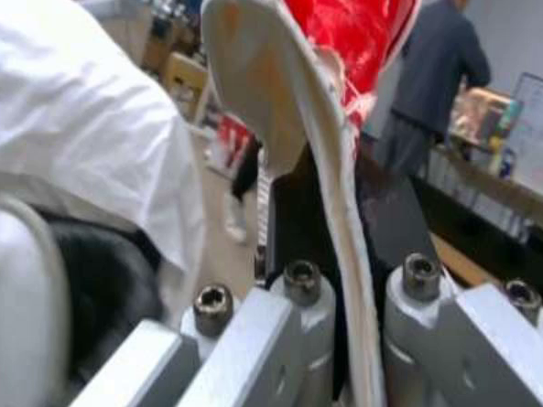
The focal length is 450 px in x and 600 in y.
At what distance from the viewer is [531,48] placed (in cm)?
463.2

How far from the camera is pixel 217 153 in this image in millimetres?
2973

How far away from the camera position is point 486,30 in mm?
5091

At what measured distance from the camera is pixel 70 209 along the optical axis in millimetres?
800

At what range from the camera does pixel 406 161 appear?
2885 millimetres

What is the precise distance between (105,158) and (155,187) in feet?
0.305

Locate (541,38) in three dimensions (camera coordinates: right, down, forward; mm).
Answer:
(2900, -1327, 4555)

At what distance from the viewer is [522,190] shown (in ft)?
9.171

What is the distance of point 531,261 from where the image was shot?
5.886 ft

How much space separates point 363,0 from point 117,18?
11.252ft

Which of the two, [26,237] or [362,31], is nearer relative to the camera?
[362,31]

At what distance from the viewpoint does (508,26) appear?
15.989 ft

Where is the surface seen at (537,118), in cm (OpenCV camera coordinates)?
(271.2, -65.4, 437.4)

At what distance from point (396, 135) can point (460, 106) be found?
715 mm

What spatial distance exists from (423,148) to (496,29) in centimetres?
292.6

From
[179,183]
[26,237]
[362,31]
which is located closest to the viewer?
[362,31]

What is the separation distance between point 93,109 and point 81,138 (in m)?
0.043

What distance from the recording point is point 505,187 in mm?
2929

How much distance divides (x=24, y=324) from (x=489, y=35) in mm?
5657

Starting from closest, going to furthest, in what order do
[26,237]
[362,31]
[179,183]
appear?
1. [362,31]
2. [26,237]
3. [179,183]

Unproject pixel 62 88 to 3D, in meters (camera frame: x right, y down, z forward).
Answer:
(-0.349, -0.147, 0.754)
